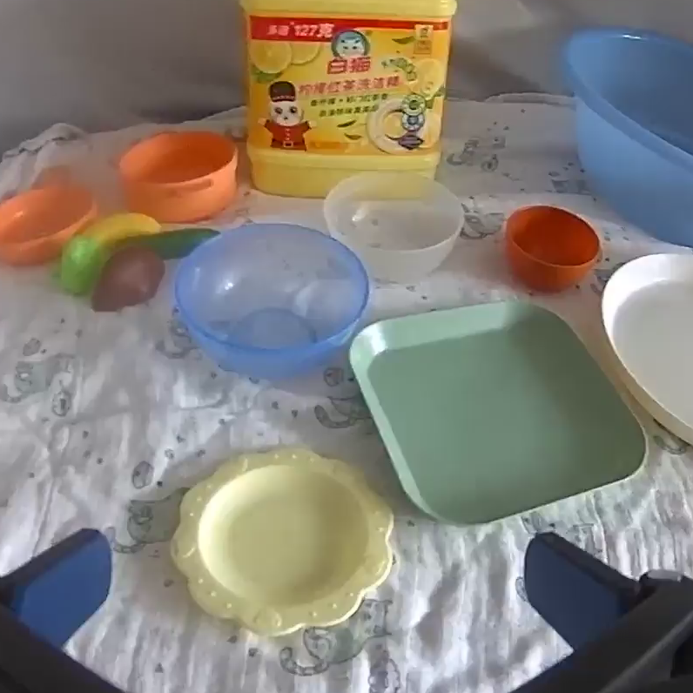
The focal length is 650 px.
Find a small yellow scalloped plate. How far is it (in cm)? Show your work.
Location: (281, 544)
Edge pixels: (174, 559), (392, 523)
Apparent size = sqrt((392 - 174)**2 + (559 - 523)**2) = 221 px
Real size ~ 9.9 cm
Depth = focal length * real size / apparent size = 650 * 9.9 / 221 = 29.1 cm
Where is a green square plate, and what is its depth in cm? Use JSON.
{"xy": [494, 411], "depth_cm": 34.2}
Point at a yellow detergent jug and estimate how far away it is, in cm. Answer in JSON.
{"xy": [349, 34], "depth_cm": 39.5}
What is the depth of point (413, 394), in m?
0.351
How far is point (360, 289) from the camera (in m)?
0.350
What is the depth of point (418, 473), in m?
0.315
